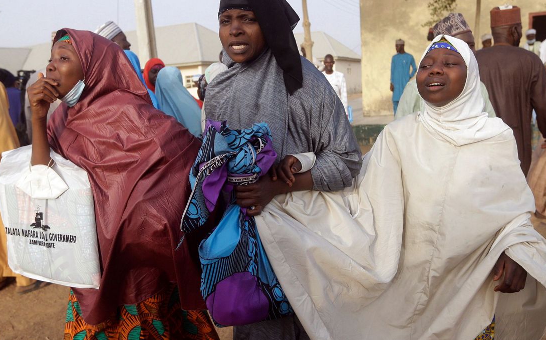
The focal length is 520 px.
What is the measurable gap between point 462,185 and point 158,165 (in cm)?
133

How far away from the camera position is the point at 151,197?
2.20 metres

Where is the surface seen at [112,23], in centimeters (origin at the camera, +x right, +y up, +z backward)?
(-159, 144, -510)

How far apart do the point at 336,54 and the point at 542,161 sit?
4116cm

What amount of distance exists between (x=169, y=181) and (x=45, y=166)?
1.82 ft

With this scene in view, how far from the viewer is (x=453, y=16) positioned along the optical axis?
3.98m

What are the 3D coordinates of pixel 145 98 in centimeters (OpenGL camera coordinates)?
(-61, 34, -247)

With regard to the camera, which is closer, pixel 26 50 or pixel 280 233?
pixel 280 233

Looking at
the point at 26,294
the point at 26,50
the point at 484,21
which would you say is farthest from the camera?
the point at 26,50

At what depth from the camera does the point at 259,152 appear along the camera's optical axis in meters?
2.00

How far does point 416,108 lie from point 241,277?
2483 millimetres

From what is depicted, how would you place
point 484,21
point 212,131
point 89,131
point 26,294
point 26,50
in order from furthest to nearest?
point 26,50, point 484,21, point 26,294, point 89,131, point 212,131

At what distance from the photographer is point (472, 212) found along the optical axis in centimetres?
225

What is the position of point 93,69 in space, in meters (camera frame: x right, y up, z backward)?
(-0.81, 0.45, -2.34)

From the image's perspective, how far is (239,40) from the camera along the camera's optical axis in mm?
2171

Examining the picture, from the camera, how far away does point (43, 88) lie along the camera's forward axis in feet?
7.41

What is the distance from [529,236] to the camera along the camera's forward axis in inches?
83.5

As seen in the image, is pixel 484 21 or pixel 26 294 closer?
pixel 26 294

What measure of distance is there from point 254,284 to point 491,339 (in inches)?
48.1

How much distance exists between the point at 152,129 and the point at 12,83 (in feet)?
18.4

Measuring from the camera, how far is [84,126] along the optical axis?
7.74 feet

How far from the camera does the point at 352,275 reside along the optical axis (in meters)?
2.16
